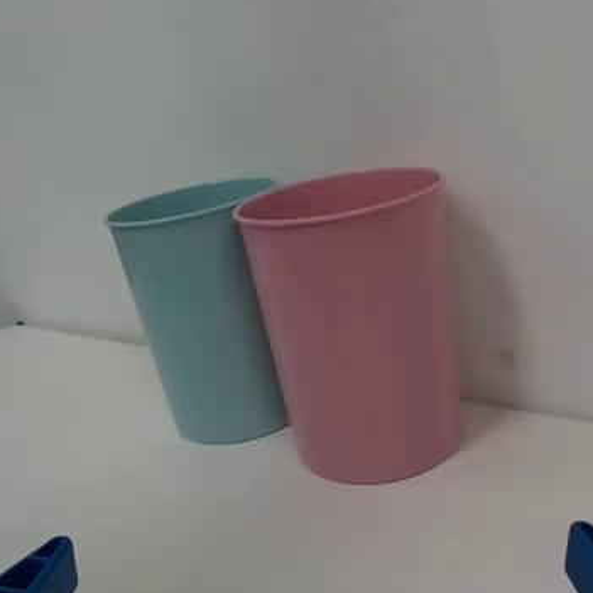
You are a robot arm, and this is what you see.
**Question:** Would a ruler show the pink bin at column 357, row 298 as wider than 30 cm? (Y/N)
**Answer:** N

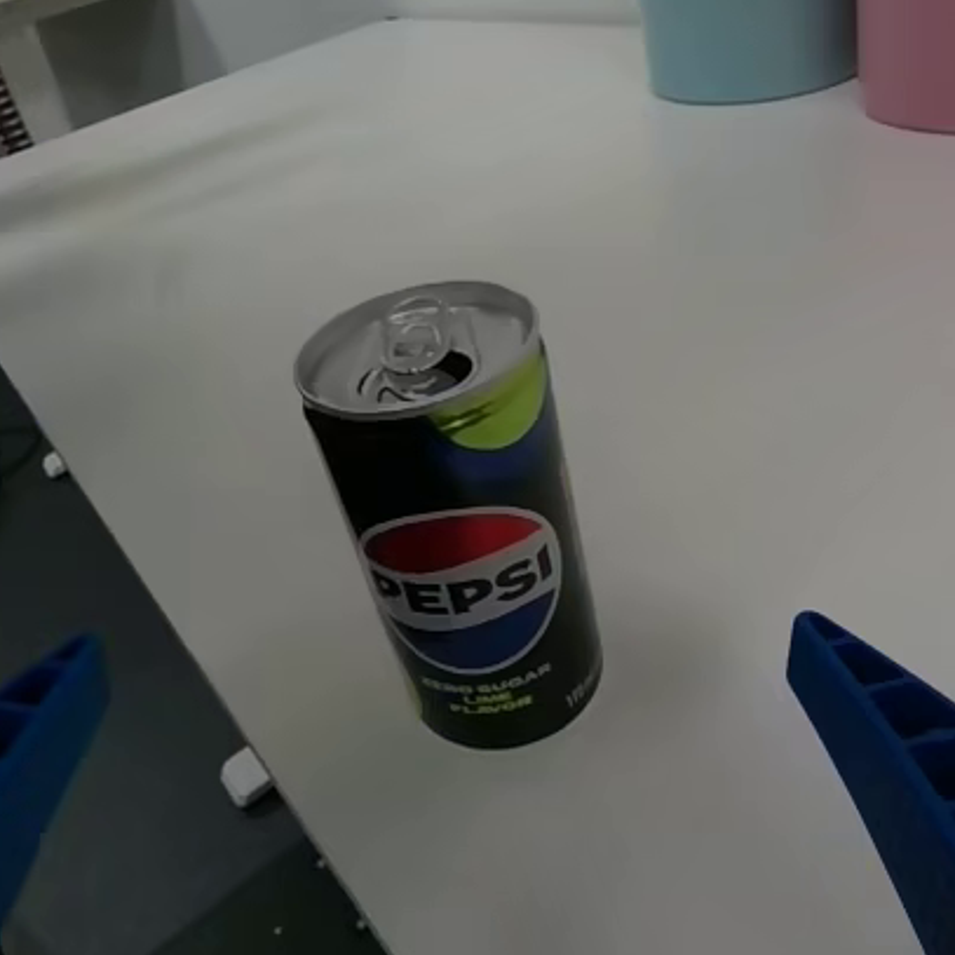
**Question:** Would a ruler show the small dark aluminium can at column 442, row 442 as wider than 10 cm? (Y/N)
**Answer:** N

